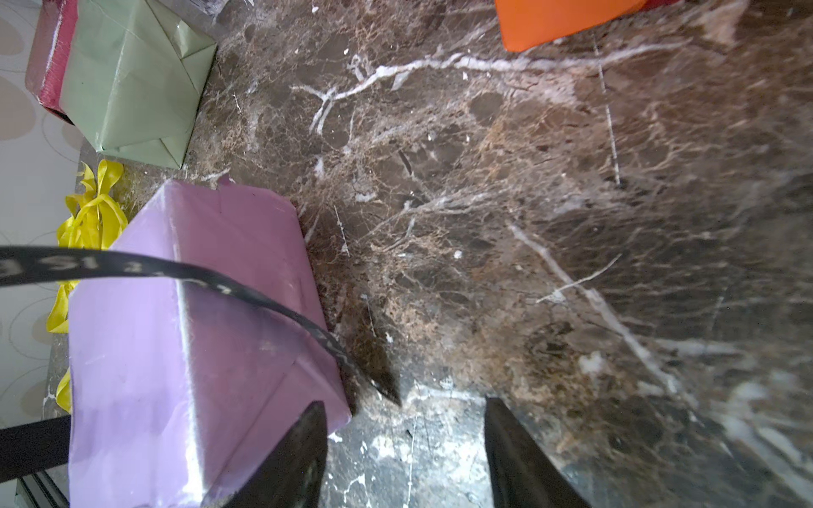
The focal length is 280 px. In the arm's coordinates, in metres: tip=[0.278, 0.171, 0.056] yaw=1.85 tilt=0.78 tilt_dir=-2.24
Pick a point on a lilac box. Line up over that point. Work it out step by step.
Lilac box: at (199, 374)
Spot straight below the gripper: (455, 379)
Offset right in the picture: about -0.076 m
Offset up in the picture: about 0.007 m
Picture right, in the arm's axes = (cos(yaw), sin(yaw)) = (cos(1.85), sin(1.85)) = (-0.276, 0.961)
Picture up, in the arm's axes = (-sin(yaw), cos(yaw)) = (-0.961, -0.276)
Move = offset right * picture right + offset up * picture up = -0.076 * (-0.276, 0.961) + 0.007 * (-0.961, -0.276) = (0.014, -0.075) m
Target = tip + move = (0.278, 0.171) + (0.014, -0.075) = (0.292, 0.096) m
Distance to move = sqrt(0.014^2 + (-0.075)^2) = 0.076 m
Already lined up (within 0.02 m)? 0.076 >= 0.02, so no
